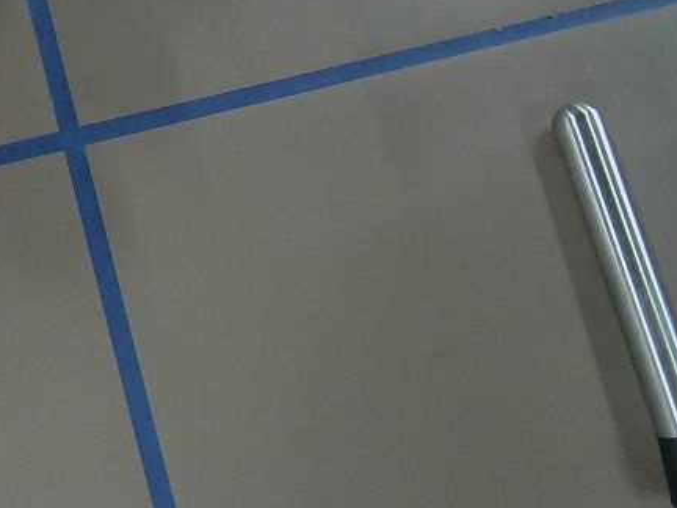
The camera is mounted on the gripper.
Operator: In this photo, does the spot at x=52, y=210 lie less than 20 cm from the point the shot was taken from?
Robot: no
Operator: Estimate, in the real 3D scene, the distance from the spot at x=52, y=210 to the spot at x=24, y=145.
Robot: The distance is about 3.6 cm.
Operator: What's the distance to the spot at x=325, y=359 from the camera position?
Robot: Its depth is about 36.5 cm.
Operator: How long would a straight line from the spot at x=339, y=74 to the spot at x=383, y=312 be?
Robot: My estimate is 12.6 cm.
